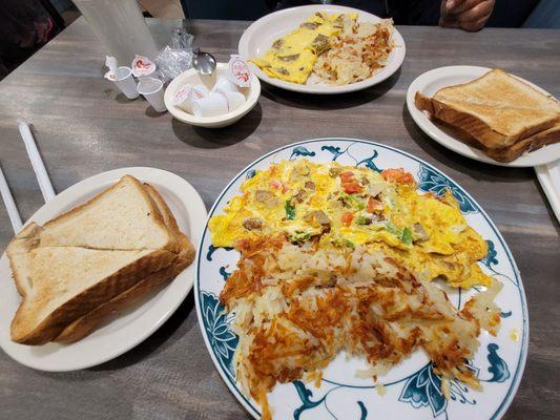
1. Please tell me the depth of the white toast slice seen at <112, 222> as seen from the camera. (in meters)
0.314 m, roughly.
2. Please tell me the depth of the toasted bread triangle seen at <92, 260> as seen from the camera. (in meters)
0.286 m, roughly.
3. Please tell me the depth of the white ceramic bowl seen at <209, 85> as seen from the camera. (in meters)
0.409 m, roughly.
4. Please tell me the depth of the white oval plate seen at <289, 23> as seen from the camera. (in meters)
0.515 m, roughly.
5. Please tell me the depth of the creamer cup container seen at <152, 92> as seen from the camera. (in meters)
0.400 m, roughly.
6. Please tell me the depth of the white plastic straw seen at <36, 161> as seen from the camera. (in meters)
0.377 m, roughly.
